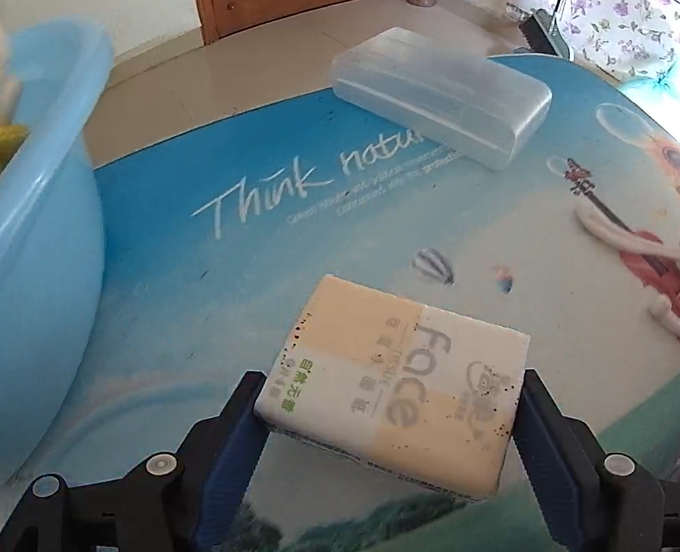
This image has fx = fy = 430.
the spot at column 39, row 118 depth estimate (centimeters)	19
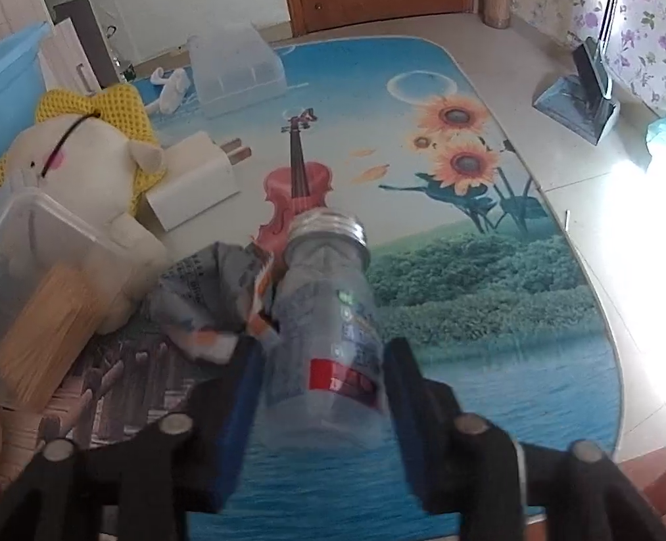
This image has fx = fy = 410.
the spot at column 285, row 180 depth estimate (centimeters)	20
